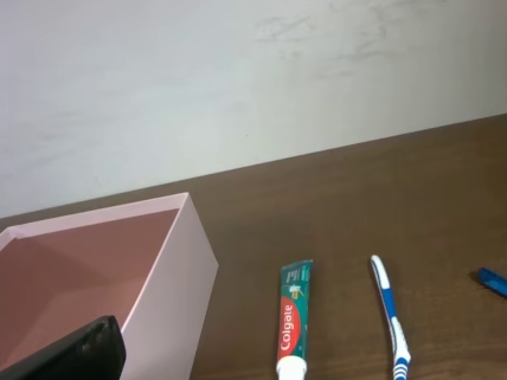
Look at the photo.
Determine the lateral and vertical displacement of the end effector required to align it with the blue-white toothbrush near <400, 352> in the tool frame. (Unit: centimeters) Right by 6.4 cm and down by 13.6 cm
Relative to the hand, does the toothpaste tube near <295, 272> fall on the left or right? Left
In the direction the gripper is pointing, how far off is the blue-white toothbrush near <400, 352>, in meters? 0.123 m
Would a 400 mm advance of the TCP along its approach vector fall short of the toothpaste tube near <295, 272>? No
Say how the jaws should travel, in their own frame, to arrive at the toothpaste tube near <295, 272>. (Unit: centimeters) Left by 1.2 cm, down by 14.4 cm and forward by 22.4 cm
